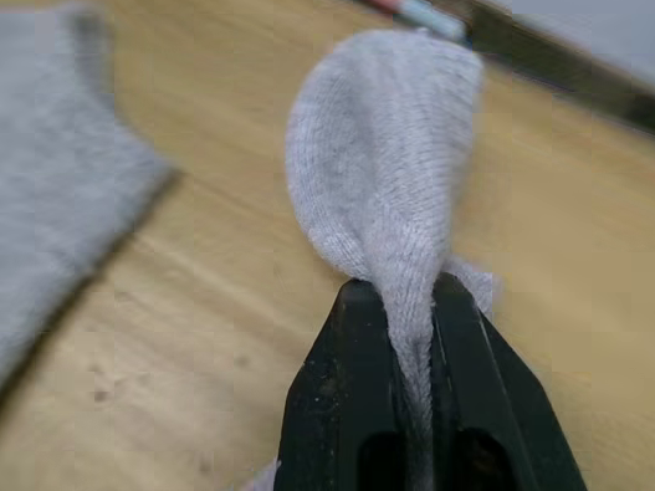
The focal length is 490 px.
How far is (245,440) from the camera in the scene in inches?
3.98

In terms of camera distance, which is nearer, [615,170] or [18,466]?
[18,466]

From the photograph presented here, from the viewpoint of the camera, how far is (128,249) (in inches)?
4.62

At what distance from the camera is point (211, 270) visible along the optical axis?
117 mm

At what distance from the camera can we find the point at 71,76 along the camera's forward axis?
0.133 meters

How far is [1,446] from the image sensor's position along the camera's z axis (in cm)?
9.9

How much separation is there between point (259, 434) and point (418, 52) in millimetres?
84

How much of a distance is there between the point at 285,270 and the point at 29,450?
6.2 centimetres

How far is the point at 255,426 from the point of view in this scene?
0.102 metres

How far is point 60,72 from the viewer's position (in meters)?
0.134

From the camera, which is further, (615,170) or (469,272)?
(615,170)

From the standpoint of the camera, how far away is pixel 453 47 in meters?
0.094

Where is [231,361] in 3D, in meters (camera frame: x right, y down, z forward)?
(-0.021, 0.025, 0.108)

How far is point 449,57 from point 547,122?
6.3 centimetres

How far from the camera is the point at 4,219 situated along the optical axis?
0.113 metres

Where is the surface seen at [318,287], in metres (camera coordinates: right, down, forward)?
(-0.002, 0.010, 0.115)

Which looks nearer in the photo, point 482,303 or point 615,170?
point 482,303

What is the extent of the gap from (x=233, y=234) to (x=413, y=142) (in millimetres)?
53

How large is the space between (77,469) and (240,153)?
80 mm

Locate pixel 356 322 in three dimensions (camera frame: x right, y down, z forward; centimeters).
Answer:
(0.4, 1.1, 7.3)

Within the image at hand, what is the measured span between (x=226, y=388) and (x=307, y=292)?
0.089 ft
